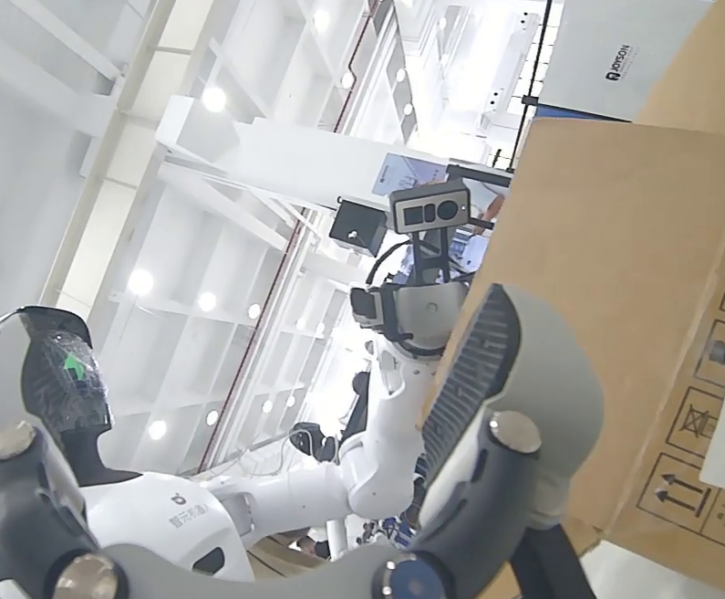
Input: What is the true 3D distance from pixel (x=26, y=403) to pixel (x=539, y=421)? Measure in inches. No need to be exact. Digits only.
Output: 4
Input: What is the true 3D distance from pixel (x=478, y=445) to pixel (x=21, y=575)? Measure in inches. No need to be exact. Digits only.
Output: 3
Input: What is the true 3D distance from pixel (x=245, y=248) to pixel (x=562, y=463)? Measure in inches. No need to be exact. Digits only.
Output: 244
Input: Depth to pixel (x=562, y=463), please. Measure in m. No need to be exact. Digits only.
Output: 0.08
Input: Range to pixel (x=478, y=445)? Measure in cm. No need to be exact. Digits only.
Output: 8
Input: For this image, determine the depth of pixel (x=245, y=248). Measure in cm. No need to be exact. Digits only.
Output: 601
